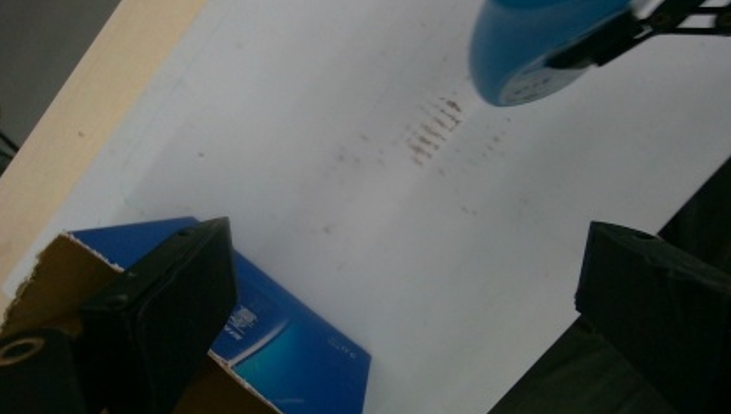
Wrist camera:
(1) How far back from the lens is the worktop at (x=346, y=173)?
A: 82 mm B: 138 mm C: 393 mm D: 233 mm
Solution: C: 393 mm
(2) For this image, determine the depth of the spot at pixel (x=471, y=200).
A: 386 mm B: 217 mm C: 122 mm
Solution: A: 386 mm
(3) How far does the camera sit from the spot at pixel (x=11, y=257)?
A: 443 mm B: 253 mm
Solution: A: 443 mm
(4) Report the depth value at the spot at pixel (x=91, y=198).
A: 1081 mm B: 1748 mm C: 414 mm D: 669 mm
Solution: C: 414 mm
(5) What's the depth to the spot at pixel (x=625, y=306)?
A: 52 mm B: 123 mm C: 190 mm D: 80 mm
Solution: D: 80 mm
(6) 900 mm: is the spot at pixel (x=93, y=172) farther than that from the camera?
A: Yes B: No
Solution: B: No
